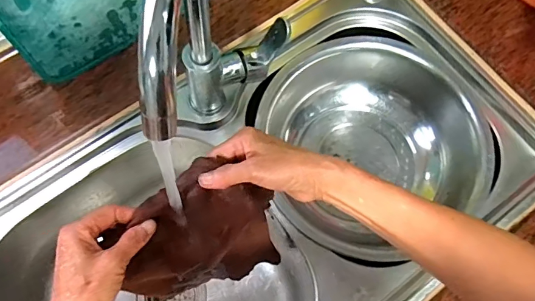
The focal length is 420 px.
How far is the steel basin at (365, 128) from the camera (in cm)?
63.0
